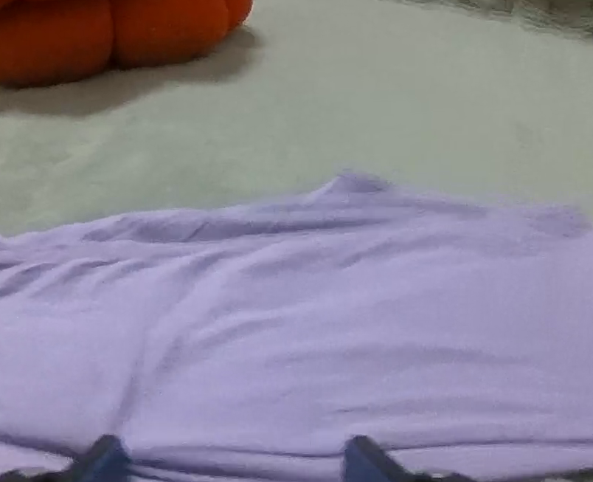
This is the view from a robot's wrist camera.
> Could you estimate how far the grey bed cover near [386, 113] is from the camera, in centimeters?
43.1cm.
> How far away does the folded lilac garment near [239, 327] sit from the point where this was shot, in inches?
7.9in.
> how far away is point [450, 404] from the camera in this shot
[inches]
7.2in.
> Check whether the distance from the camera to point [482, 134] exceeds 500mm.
No.
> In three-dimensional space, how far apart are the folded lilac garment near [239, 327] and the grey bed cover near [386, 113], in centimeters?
28.2cm.
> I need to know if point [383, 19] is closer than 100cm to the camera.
Yes.
